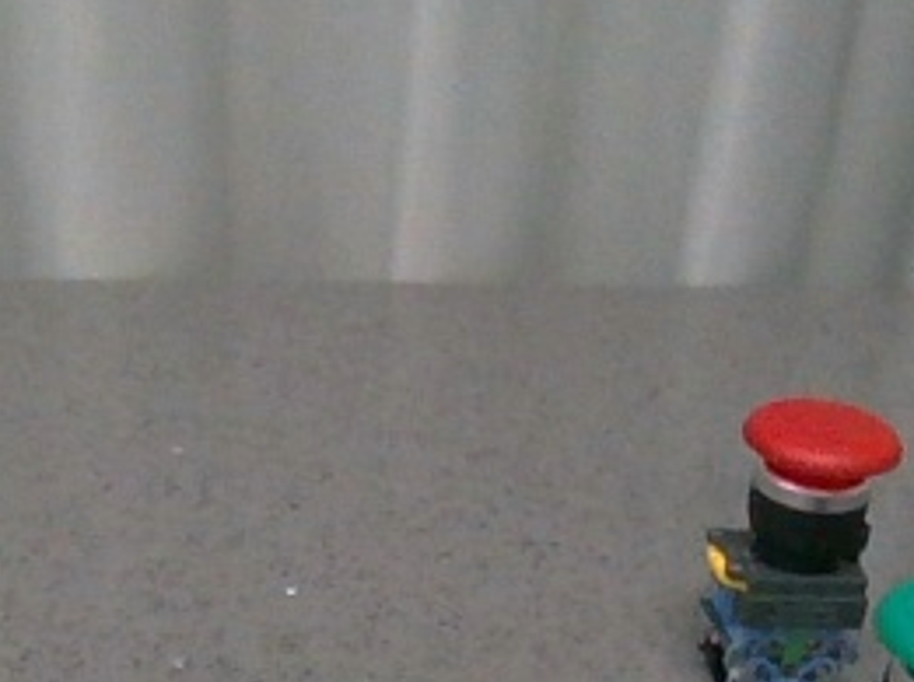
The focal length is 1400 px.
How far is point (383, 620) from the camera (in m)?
0.413
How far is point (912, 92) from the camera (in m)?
0.658
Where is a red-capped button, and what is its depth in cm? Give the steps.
Position in the image: (814, 442)
Edges: (751, 445), (901, 445)
Span in the image = 901 - 751 = 150 px
True span ≈ 3.6 cm
Distance = focal length * true span / span in the image = 1400 * 3.6 / 150 = 33.6 cm
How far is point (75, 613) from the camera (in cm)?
41.4
